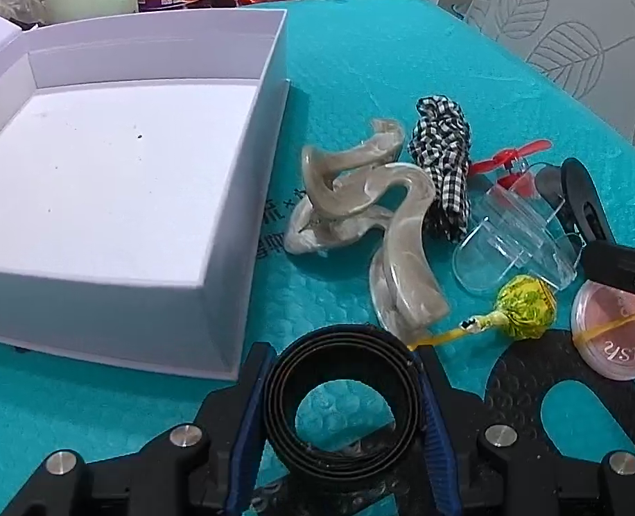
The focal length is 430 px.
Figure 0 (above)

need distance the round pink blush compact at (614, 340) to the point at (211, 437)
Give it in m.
0.166 m
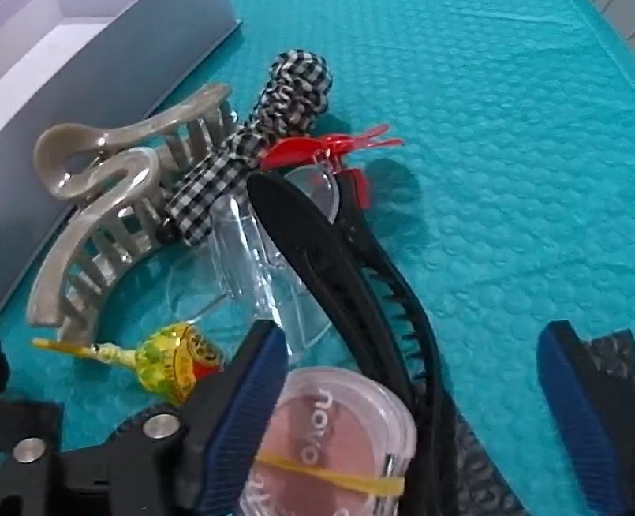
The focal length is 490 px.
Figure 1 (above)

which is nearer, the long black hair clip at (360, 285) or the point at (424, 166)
The long black hair clip at (360, 285)
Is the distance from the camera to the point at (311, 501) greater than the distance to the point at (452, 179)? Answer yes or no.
No
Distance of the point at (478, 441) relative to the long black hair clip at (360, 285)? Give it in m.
0.056 m
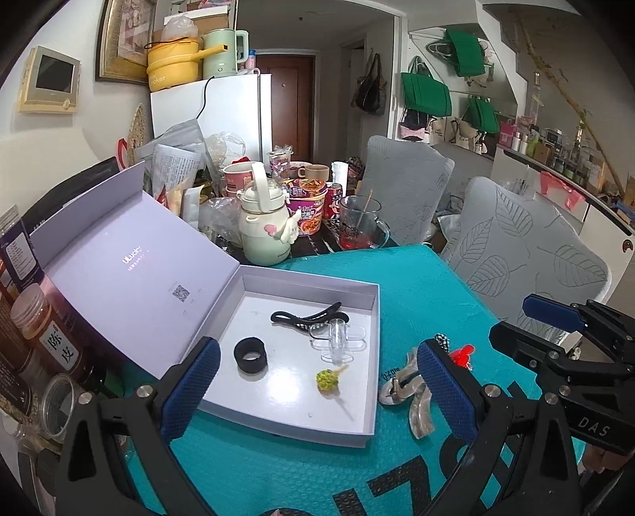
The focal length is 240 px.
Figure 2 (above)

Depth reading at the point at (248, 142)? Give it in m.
0.891 m
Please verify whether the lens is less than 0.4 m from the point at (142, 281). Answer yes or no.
Yes
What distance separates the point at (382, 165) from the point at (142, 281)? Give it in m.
0.909 m
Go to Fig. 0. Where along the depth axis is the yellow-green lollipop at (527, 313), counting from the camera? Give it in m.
0.152 m
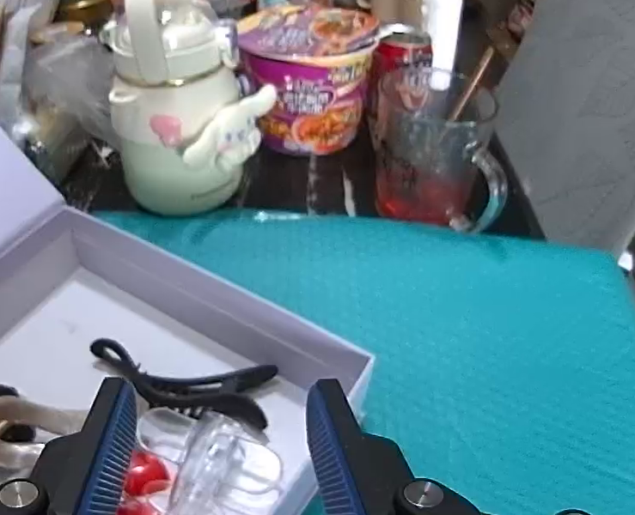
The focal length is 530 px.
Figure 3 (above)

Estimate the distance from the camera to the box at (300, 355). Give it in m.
0.272 m
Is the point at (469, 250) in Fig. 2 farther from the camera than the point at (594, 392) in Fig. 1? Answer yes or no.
Yes
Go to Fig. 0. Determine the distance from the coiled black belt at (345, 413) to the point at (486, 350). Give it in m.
0.064 m
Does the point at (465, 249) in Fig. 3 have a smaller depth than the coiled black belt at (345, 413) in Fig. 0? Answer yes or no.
No
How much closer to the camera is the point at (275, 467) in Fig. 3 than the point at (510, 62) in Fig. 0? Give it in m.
0.062 m
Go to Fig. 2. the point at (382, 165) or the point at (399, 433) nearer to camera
The point at (399, 433)
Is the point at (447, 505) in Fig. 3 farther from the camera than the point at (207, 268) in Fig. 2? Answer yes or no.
No
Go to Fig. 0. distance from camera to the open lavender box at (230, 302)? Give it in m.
0.141 m
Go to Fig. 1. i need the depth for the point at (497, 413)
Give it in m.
0.129 m
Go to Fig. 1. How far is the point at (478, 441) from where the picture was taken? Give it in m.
0.126 m
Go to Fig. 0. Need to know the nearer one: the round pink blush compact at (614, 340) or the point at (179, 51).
The round pink blush compact at (614, 340)
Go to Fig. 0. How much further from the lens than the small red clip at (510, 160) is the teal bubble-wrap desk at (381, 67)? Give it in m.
0.098 m
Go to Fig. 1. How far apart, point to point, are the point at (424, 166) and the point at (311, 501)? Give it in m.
0.128 m
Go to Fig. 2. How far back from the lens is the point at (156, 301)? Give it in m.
0.250 m
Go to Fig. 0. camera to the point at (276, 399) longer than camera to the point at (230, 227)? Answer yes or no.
No
